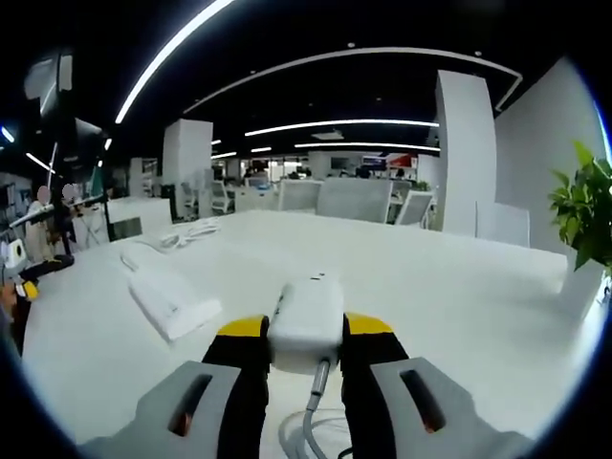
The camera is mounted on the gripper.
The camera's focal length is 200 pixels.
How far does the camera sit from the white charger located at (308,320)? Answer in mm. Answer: 97
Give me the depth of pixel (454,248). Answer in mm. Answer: 561
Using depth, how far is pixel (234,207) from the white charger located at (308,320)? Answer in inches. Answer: 137.2
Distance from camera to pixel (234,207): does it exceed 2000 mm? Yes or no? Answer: Yes.
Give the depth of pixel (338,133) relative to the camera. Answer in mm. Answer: 4559
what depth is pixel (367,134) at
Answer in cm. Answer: 447.9
